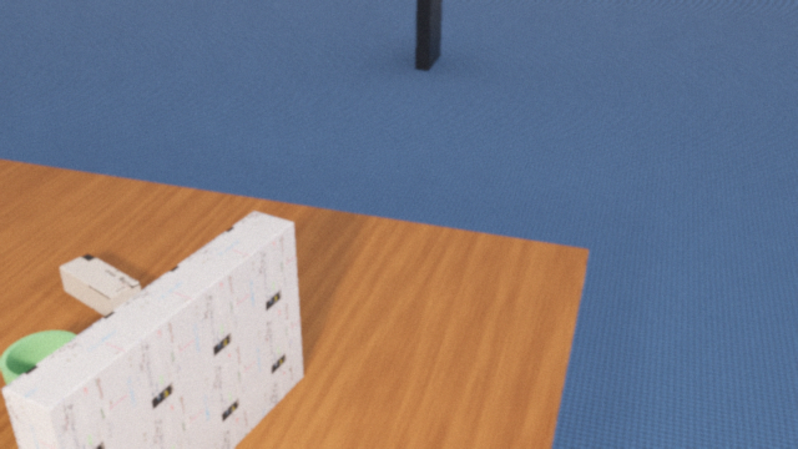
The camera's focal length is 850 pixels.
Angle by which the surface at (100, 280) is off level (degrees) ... 0
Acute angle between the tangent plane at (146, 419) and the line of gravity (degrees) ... 0
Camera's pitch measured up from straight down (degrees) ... 60
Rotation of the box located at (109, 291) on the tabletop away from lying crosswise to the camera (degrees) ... 39
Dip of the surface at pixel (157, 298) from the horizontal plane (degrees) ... 0
